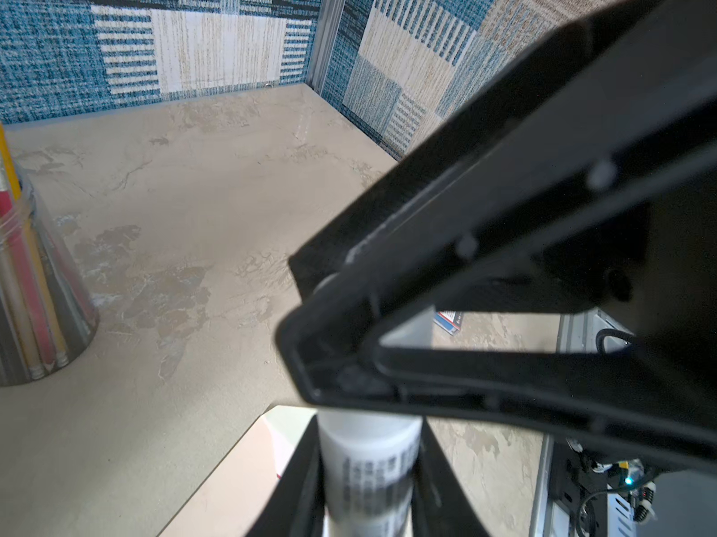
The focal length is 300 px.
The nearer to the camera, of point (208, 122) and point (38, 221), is point (38, 221).
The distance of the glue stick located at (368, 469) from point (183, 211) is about 39.5 cm.
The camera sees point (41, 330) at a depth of 22.1 cm.
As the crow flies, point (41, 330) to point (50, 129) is 29.5 cm.
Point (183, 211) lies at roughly 37.8 cm from the camera.
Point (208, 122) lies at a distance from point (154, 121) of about 7.2 cm.
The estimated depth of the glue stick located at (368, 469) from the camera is 6.6 cm.
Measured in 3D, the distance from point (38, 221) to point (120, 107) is 38.2 cm.
